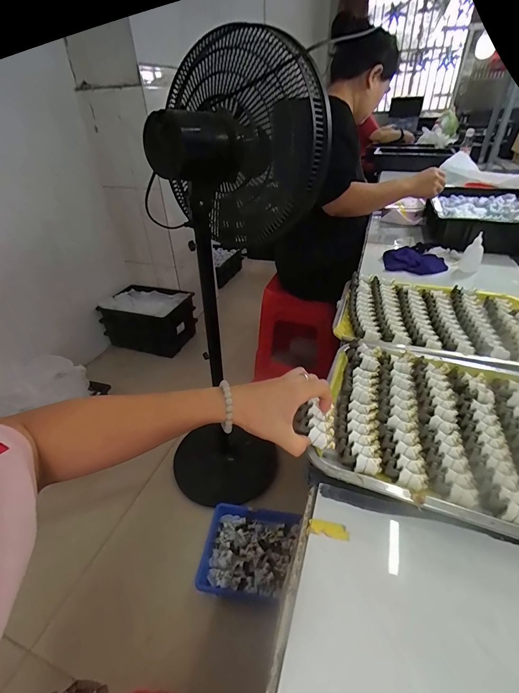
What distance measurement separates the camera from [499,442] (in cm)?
39.4

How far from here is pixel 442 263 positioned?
861mm

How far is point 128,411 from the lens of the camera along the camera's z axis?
13.43 inches

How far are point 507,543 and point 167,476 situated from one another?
1.10m

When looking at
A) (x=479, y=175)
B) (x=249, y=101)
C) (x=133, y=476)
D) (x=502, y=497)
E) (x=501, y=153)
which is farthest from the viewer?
(x=501, y=153)

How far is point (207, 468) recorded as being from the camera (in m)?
1.22

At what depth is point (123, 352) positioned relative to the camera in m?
1.90

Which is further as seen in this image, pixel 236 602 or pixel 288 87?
pixel 236 602

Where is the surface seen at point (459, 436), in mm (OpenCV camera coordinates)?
(241, 109, 404)

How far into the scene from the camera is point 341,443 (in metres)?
0.39

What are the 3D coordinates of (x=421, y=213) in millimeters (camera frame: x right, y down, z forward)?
(560, -458, 1157)

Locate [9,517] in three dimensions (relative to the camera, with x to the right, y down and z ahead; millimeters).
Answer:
(-176, 120, 235)

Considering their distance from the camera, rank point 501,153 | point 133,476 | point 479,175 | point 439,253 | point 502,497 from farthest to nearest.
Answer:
1. point 501,153
2. point 479,175
3. point 133,476
4. point 439,253
5. point 502,497

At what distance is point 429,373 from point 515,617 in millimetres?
282

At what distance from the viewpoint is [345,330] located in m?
0.61

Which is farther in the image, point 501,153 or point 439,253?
point 501,153

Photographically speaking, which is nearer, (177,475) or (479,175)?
(177,475)

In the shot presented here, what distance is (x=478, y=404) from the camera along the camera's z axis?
1.431 feet

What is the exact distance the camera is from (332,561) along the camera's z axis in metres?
0.31

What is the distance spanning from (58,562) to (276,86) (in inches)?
55.98

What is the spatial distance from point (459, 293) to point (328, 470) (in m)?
0.52

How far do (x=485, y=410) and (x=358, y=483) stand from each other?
210 millimetres

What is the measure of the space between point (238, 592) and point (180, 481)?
40.5cm
